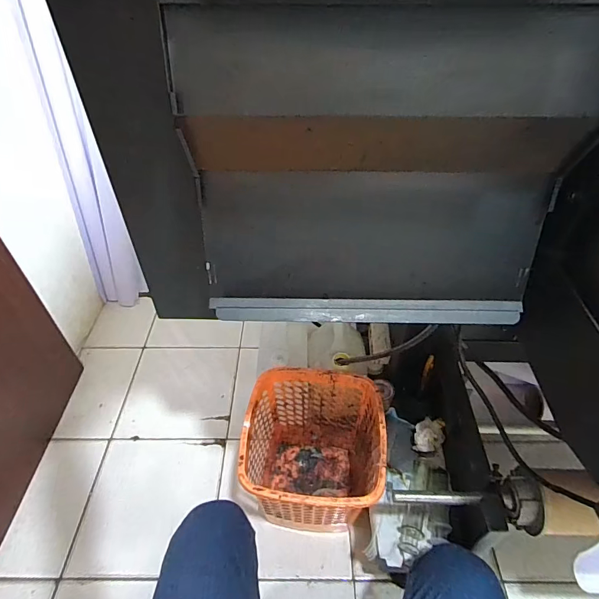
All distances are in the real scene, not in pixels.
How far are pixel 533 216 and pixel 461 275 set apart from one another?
3.70 inches

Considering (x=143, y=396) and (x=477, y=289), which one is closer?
(x=477, y=289)

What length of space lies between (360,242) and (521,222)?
0.176 m

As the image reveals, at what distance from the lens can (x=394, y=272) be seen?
48.4 centimetres

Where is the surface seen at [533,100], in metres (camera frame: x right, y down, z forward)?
(0.189, -0.161, 0.320)

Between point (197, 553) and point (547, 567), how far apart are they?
72.1 cm

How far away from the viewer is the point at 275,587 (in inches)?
32.51

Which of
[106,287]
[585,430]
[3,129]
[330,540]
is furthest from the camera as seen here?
[106,287]

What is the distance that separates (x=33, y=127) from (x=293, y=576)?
129.8cm

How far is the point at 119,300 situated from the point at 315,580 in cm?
113.7

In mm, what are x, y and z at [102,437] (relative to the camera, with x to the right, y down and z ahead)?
(-534, 374, 1072)

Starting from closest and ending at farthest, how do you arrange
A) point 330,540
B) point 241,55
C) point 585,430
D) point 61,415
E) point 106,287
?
point 241,55
point 585,430
point 330,540
point 61,415
point 106,287

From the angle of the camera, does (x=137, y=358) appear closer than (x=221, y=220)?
No

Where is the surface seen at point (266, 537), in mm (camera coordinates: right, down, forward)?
(-74, 536, 890)

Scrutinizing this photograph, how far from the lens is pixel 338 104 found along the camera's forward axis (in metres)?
0.362

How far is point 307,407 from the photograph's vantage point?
0.957m

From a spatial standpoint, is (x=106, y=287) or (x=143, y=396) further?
(x=106, y=287)

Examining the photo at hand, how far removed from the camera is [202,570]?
0.586 metres

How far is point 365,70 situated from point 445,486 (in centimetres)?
75.5

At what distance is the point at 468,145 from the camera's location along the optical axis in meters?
0.368

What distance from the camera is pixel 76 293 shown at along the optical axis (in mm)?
1292

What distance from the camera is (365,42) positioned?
334 mm

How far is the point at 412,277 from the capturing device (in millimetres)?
474
